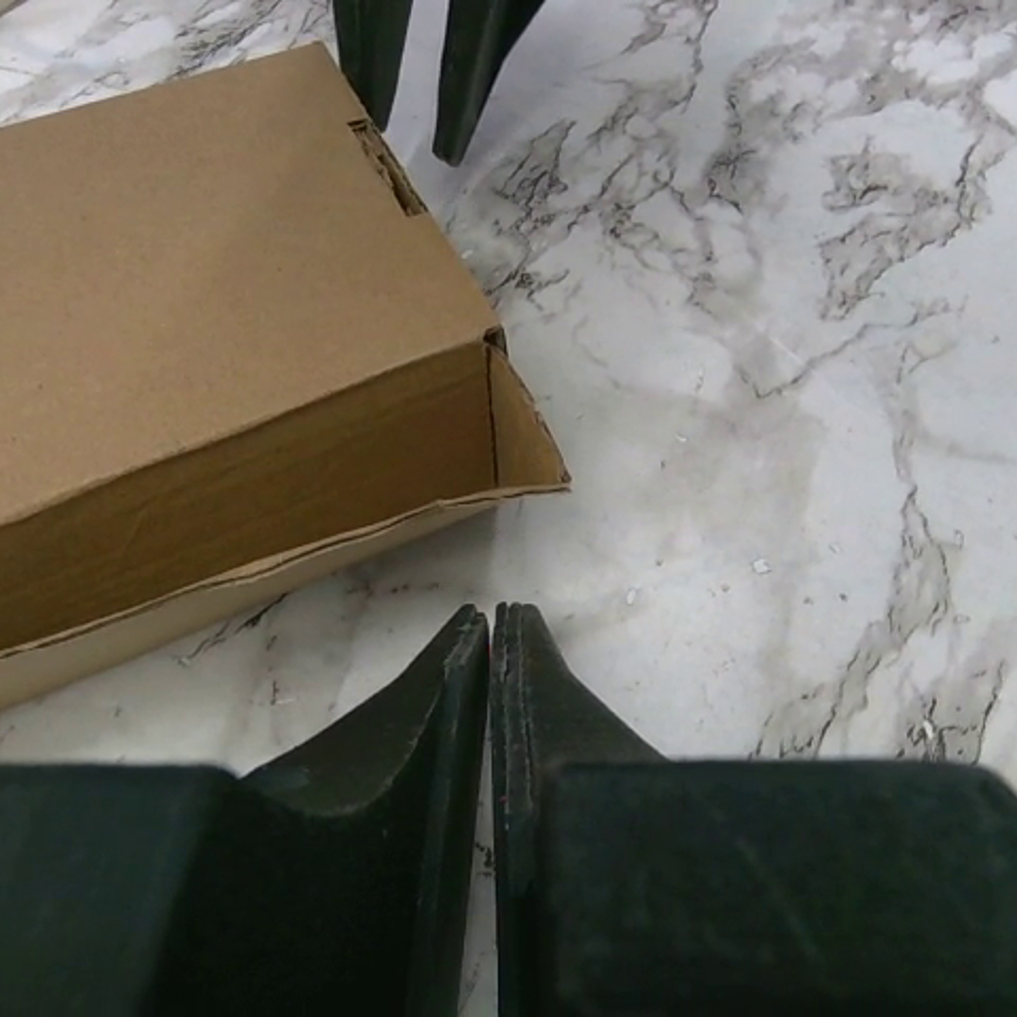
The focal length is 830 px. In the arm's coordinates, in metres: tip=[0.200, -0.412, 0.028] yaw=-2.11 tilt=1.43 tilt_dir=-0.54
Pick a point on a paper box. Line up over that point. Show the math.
Paper box: pixel (123, 359)
Spot straight below the gripper: (496, 657)
Gap right in the picture ≈ -0.058 m
Gap up in the picture ≈ 0.029 m
Picture right, in the arm's axes = (cos(yaw), sin(yaw)) = (cos(-2.11), sin(-2.11)) = (-0.513, -0.858)
Picture up, in the arm's axes = (-sin(yaw), cos(yaw)) = (0.858, -0.513)
Move = gap right * picture right + gap up * picture up = -0.058 * (-0.513, -0.858) + 0.029 * (0.858, -0.513) = (0.055, 0.035) m
New position = tip + move = (0.200, -0.412) + (0.055, 0.035) = (0.255, -0.377) m
Distance to move = sqrt(0.055^2 + 0.035^2) = 0.065 m
Lined up to begin with (within 0.02 m)? 0.065 >= 0.02, so no
